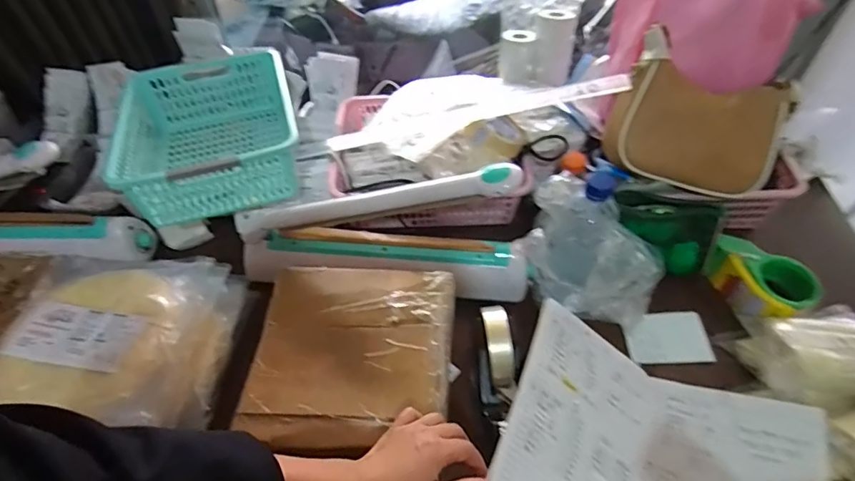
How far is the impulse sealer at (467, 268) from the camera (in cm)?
63.1
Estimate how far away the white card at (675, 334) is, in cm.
65.2
